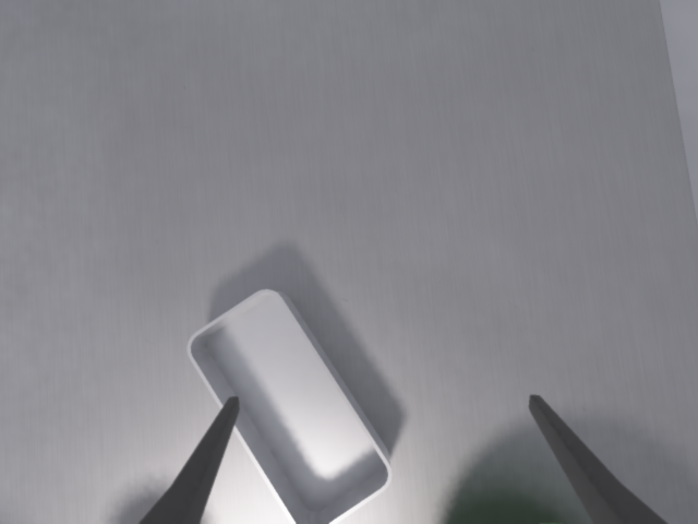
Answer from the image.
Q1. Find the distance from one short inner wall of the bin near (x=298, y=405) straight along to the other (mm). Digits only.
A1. 145

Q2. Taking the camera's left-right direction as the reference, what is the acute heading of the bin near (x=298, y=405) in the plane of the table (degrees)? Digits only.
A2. 56

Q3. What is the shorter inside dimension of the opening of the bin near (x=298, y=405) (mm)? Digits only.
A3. 67

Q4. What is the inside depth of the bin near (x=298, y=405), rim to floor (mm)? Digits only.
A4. 35

